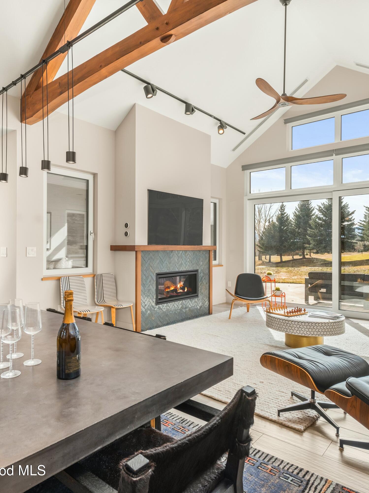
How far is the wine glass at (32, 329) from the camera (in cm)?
148.6
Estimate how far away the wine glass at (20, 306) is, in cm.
153.9
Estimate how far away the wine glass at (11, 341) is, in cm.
131.5
